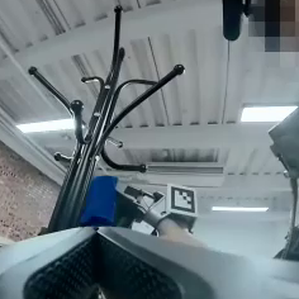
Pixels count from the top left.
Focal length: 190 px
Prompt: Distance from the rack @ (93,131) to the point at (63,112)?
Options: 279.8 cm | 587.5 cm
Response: 279.8 cm

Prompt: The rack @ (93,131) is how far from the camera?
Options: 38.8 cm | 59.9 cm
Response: 38.8 cm

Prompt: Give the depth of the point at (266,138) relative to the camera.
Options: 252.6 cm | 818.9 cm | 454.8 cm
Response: 252.6 cm

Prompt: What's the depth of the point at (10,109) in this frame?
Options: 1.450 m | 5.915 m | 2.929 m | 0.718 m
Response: 2.929 m

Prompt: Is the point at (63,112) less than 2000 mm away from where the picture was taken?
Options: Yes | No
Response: No

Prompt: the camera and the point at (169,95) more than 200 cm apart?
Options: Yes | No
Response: Yes

